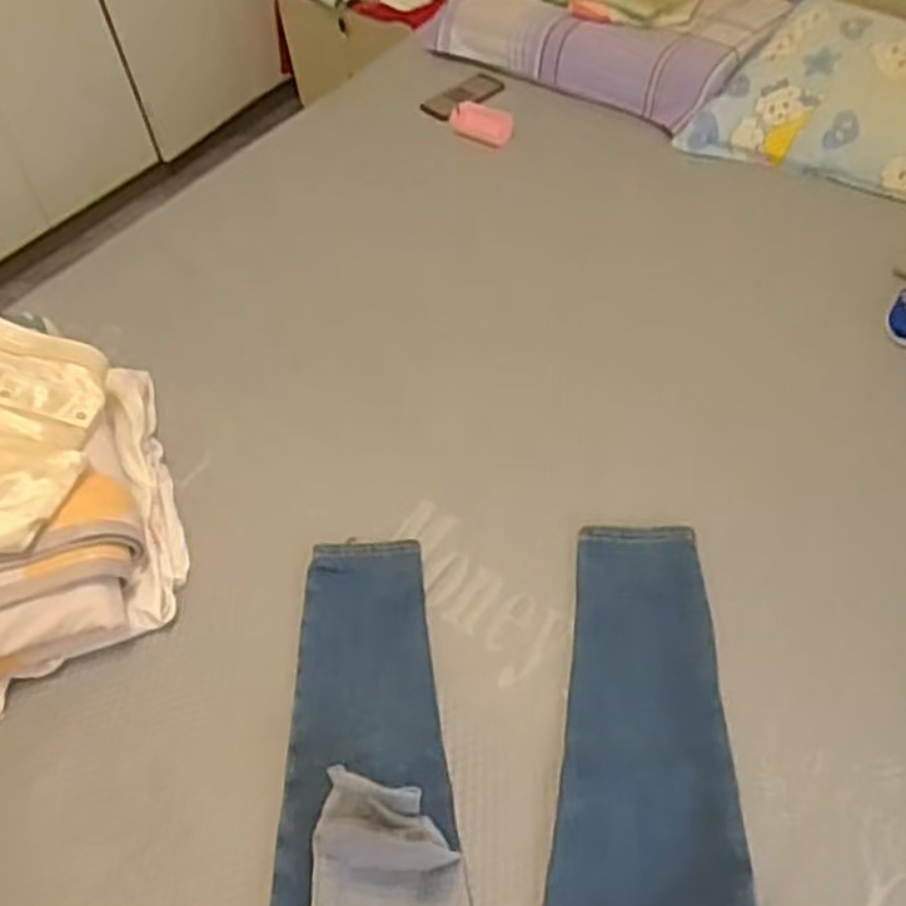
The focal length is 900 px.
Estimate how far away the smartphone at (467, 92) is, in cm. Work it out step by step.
Opposite edges: (426, 114), (498, 78)
Real size across the view ≈ 15.1 cm
Apparent size = √((498 - 426)² + (114 - 78)²) = 80 px
Depth = focal length × real size / apparent size = 900 × 15.1 / 80 = 169.9 cm
